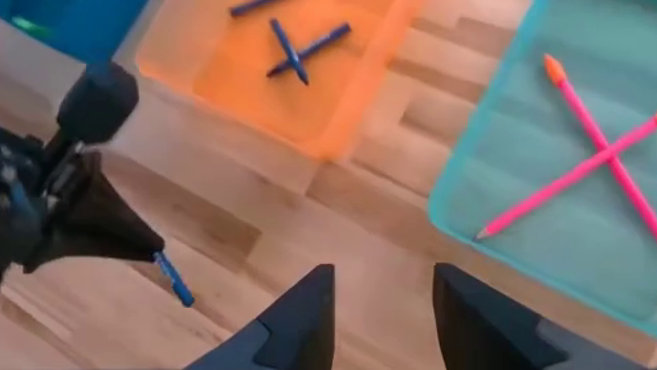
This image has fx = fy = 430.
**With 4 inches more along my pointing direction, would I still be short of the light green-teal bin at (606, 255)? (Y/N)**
Y.

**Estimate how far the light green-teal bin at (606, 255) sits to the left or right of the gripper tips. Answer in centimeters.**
Right by 18 centimeters.

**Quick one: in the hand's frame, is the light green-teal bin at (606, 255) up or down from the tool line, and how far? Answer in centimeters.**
Down by 9 centimeters.

